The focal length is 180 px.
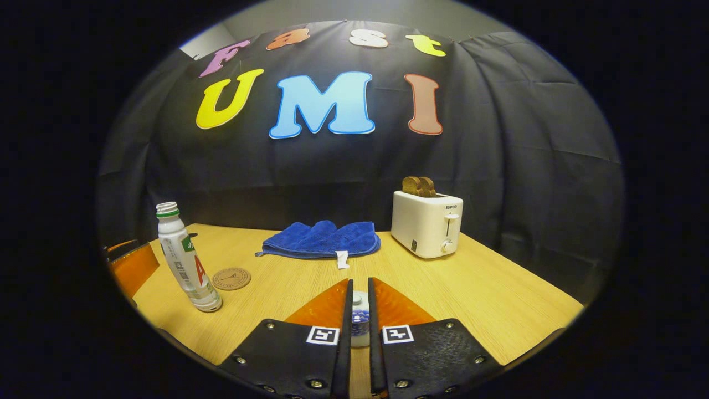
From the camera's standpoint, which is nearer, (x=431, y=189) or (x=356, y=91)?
(x=431, y=189)

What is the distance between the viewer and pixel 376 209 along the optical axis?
628mm

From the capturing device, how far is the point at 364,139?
1.900ft

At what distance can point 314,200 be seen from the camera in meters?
0.598

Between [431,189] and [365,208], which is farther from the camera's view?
[365,208]

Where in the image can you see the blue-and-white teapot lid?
(359, 313)

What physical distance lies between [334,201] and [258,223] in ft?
1.013

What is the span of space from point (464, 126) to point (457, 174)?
267 millimetres

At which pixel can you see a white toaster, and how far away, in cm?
(426, 224), 37.0 cm

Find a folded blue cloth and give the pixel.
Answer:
(321, 240)

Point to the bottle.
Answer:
(183, 257)

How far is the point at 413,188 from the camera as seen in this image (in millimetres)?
467

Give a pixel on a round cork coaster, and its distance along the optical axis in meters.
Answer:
[231, 279], 0.258 meters

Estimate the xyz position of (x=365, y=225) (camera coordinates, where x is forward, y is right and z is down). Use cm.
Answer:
(54.9, 3.3, 7.4)

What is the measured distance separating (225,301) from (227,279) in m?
0.077

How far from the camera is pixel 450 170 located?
2.108ft

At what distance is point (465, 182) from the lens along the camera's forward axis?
625 millimetres

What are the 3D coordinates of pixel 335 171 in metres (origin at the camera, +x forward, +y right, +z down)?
(0.587, -0.065, -0.126)

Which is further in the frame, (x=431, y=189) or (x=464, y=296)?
(x=431, y=189)

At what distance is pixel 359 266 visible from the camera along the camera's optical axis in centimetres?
36.3

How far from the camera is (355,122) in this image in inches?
22.12

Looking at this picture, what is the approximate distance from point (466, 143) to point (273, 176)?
0.795 meters
